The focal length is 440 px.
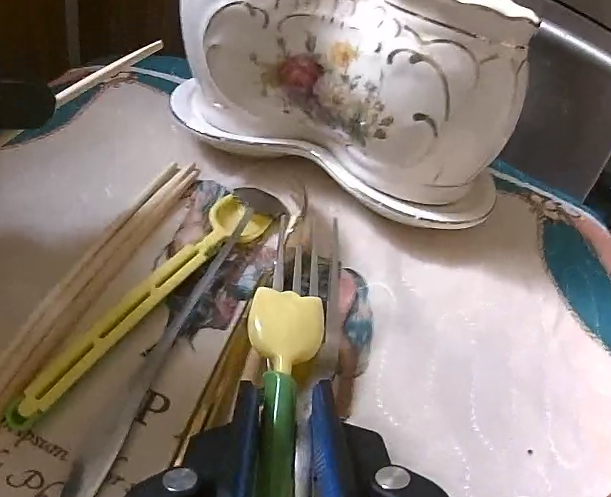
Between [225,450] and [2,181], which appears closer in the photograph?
[225,450]

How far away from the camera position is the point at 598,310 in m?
0.202

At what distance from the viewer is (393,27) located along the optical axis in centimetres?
15.3

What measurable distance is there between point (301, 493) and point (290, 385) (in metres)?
0.032

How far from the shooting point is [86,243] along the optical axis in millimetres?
175

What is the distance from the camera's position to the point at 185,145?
9.45 inches

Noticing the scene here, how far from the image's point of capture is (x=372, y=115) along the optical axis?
0.174 meters

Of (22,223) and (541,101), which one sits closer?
(22,223)

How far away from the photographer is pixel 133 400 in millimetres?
129

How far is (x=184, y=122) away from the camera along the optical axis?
8.63 inches

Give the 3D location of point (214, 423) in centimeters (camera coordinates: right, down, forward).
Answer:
(-2.8, 5.5, 12.9)

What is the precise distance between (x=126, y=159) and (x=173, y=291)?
0.099m

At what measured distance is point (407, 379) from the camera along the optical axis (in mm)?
153

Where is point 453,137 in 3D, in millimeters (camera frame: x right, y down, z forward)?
(60, -46, 169)

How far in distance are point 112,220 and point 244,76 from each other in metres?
0.090

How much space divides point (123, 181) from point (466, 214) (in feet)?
0.560

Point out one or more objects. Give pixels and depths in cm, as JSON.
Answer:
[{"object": "yellow plastic spoon", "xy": [144, 300], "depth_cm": 15.5}, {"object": "steel utensil", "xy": [180, 320], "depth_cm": 15.5}, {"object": "quilted cloth", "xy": [465, 336], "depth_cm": 17.4}]

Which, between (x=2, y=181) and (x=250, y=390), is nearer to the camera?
(x=250, y=390)
